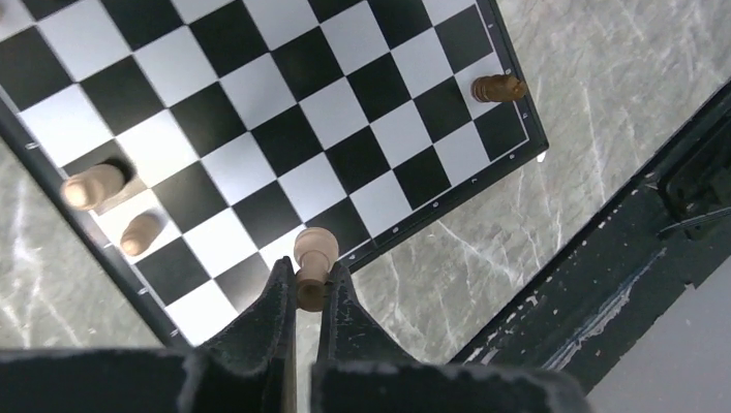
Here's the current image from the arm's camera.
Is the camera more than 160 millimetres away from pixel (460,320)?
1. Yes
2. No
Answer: 1. Yes
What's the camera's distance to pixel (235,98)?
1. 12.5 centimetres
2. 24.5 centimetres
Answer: 2. 24.5 centimetres
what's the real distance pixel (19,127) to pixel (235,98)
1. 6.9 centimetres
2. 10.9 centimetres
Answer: 2. 10.9 centimetres
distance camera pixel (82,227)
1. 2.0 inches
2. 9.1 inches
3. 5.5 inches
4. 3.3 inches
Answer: 2. 9.1 inches
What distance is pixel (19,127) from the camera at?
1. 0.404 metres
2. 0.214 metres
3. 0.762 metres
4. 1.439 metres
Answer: 2. 0.214 metres
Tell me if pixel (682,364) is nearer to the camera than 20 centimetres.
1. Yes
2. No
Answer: 2. No
